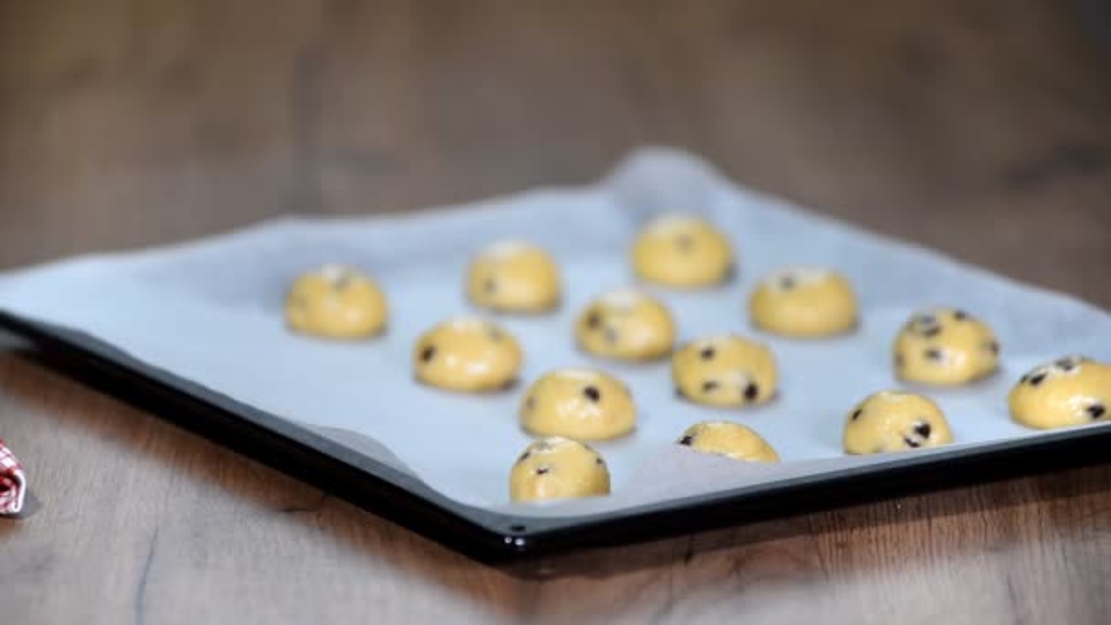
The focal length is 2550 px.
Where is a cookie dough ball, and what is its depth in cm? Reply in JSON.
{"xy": [894, 424], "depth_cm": 94.2}
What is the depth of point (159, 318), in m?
1.079
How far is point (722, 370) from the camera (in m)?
1.031
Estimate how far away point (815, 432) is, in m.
1.002
